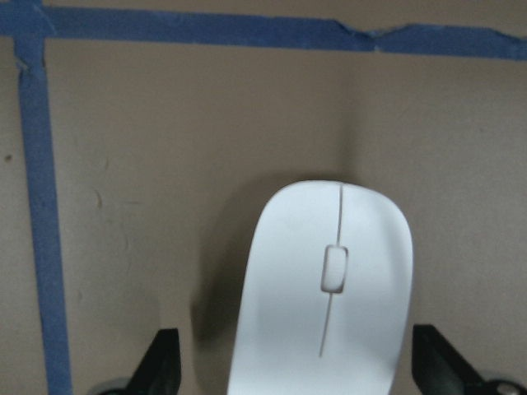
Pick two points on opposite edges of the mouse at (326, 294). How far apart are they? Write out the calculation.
True size ~ 5.6 cm
Edges: (243, 282), (408, 307)
Apparent size = sqrt((408 - 243)**2 + (307 - 282)**2) = 167 px
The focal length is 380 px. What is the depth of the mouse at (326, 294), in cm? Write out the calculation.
Distance from the camera = focal length * true size / apparent size = 380 * 5.6 / 167 = 12.7 cm
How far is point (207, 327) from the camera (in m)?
0.152
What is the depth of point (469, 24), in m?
0.129
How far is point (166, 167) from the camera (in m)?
0.137
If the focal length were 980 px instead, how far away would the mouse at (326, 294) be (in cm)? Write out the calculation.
Distance from the camera = focal length * true size / apparent size = 980 * 5.6 / 167 = 32.9 cm
